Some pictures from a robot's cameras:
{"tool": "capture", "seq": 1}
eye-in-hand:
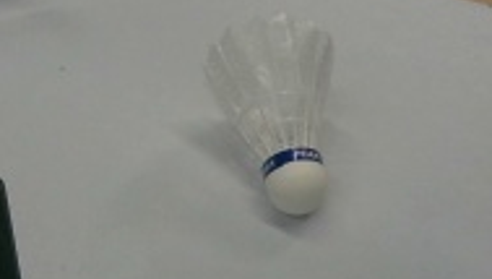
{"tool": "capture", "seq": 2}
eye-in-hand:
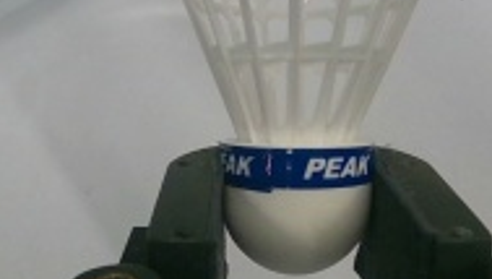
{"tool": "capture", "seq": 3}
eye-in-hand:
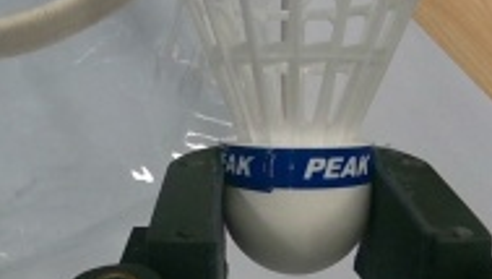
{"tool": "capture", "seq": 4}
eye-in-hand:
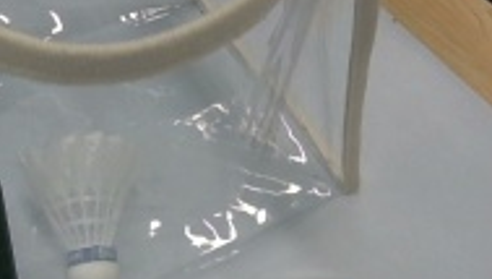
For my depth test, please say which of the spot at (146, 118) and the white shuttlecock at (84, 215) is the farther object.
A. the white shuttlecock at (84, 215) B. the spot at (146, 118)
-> B. the spot at (146, 118)
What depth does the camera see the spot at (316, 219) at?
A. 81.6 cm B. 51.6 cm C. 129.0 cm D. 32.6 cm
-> D. 32.6 cm
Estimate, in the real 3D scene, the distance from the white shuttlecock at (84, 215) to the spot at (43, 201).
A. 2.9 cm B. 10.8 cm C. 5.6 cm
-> A. 2.9 cm
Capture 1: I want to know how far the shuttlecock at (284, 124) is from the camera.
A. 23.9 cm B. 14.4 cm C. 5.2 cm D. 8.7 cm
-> A. 23.9 cm
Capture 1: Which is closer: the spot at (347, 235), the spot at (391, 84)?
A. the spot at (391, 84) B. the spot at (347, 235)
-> B. the spot at (347, 235)
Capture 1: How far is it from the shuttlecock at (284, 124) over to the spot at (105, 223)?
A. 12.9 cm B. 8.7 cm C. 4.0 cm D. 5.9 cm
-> B. 8.7 cm
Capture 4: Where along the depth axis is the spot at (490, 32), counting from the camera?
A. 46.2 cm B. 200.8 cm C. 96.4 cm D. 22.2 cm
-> A. 46.2 cm
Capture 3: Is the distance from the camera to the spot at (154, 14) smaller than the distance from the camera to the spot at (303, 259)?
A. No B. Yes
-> A. No
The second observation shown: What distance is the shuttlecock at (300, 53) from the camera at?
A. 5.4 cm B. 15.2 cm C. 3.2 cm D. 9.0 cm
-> D. 9.0 cm
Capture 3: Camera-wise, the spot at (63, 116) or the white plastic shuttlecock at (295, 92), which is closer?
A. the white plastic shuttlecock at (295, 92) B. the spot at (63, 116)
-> A. the white plastic shuttlecock at (295, 92)
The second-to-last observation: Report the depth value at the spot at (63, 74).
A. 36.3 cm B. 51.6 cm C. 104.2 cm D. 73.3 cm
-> A. 36.3 cm
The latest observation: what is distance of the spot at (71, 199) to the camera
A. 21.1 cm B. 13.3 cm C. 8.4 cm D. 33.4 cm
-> D. 33.4 cm
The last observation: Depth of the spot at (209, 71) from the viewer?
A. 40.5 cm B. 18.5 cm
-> A. 40.5 cm
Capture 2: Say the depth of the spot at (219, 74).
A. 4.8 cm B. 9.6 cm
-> B. 9.6 cm
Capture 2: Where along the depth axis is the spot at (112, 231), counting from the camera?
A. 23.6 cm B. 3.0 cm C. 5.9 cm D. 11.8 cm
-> A. 23.6 cm
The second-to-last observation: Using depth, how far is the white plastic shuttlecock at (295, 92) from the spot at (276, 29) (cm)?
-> 1.0 cm
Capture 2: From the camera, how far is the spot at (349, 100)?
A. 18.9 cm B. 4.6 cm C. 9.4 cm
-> C. 9.4 cm
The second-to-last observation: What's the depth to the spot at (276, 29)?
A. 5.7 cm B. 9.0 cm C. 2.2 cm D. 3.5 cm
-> B. 9.0 cm
